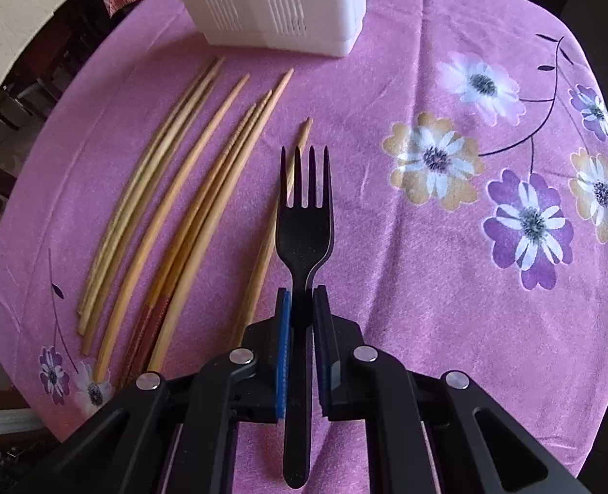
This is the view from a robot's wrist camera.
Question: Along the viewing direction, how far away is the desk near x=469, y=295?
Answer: 137 mm

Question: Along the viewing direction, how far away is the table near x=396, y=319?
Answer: 138 mm

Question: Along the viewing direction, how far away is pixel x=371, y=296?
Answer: 145 mm

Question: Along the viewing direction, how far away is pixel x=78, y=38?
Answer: 1051 mm

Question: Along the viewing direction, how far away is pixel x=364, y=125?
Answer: 168 mm

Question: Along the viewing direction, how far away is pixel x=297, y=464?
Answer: 86 mm

